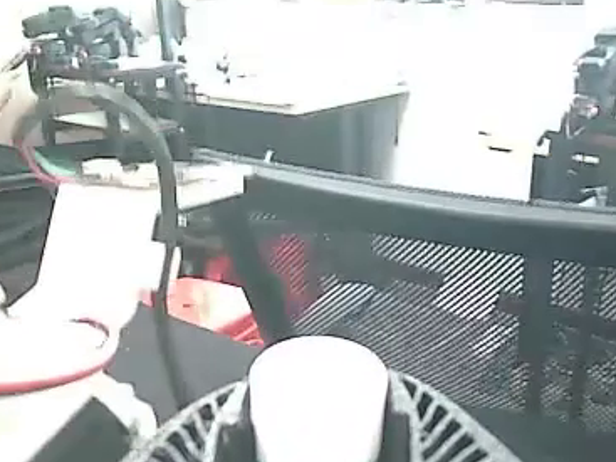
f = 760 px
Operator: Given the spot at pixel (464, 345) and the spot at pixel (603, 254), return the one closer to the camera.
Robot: Depth-wise, of the spot at pixel (464, 345) and the spot at pixel (603, 254), the nearer is the spot at pixel (603, 254).
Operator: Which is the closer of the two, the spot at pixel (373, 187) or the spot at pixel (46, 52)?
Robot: Looking at the spot at pixel (373, 187) and the spot at pixel (46, 52), the camera sits closer to the spot at pixel (373, 187).
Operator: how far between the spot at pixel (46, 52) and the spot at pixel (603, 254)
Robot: A string stretched from the spot at pixel (46, 52) to the spot at pixel (603, 254) would measure 335.6 centimetres.
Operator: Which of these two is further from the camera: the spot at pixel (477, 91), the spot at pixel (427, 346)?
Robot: Of the spot at pixel (477, 91) and the spot at pixel (427, 346), the one with the larger depth is the spot at pixel (477, 91).
